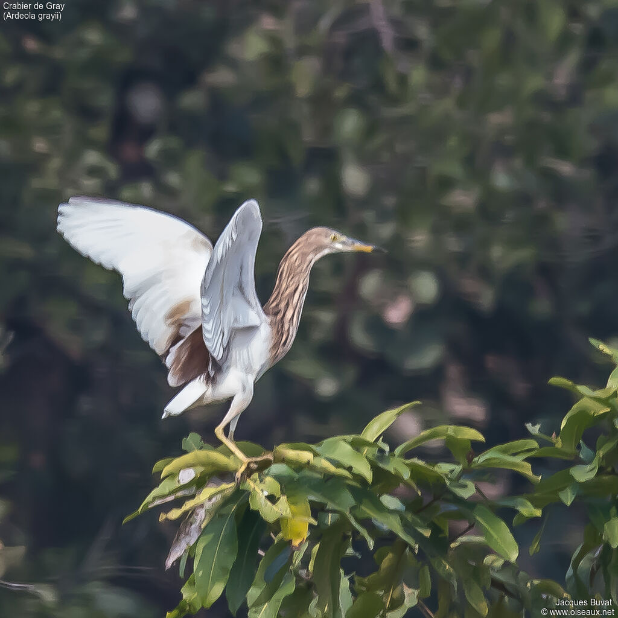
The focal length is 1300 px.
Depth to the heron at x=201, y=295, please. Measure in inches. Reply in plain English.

Looking through the camera, the heron at x=201, y=295 is about 61 in away.

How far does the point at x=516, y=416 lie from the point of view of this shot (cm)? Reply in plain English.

The point at x=516, y=416 appears at a camera distance of 222 cm.

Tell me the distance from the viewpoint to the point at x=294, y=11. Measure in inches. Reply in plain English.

The point at x=294, y=11 sits 86 in from the camera.

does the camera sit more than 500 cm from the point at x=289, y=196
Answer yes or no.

no

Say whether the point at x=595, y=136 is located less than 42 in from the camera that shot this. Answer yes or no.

no

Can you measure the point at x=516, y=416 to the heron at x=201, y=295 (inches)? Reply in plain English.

A straight line from the point at x=516, y=416 to the heron at x=201, y=295 would be 33 in long.

